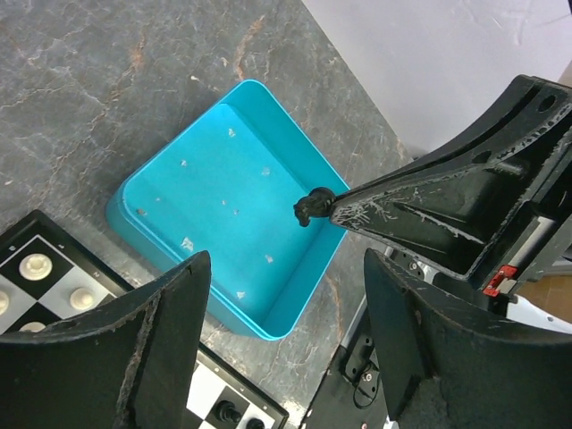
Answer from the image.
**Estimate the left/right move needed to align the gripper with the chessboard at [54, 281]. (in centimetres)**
16.5 centimetres to the left.

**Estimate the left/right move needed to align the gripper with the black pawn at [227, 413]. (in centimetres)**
5.2 centimetres to the left.

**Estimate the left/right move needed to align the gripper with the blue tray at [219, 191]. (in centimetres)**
6.9 centimetres to the left.

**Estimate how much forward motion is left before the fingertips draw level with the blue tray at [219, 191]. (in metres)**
Roughly 0.164 metres.

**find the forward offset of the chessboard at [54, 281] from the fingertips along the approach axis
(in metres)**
Roughly 0.042 metres.

